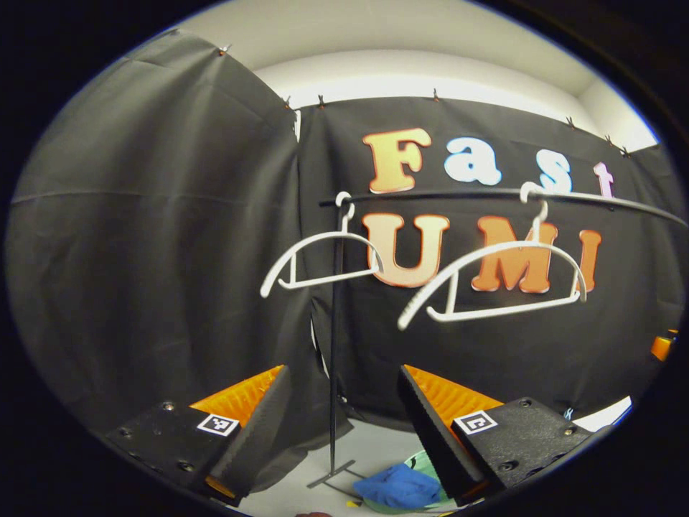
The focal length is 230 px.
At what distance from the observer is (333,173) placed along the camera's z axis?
83.4 centimetres

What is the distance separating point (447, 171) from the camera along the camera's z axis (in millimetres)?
661

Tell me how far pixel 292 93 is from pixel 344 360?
154.6 cm

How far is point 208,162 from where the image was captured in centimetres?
54.2

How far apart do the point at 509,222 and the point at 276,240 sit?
85.1 cm

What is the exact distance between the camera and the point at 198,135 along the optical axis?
0.476 metres

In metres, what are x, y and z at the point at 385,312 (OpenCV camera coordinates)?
(0.161, 0.243, 0.875)

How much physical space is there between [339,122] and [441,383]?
972mm

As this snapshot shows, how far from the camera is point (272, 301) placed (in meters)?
0.811

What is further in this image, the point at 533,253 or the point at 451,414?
the point at 533,253

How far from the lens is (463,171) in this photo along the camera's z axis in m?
0.640

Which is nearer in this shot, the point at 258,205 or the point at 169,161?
the point at 169,161

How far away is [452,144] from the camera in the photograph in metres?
0.632

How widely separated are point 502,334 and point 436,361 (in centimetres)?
30.1

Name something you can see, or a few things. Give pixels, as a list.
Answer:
- black rack pole (334, 345)
- grey floor (354, 445)
- rail (498, 194)
- blue clothes (401, 487)
- green hamper (420, 463)

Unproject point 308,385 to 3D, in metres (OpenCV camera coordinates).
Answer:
(-0.169, 0.669, 0.902)

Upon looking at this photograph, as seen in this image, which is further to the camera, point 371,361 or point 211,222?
point 371,361

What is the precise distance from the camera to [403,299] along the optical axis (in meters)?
0.833
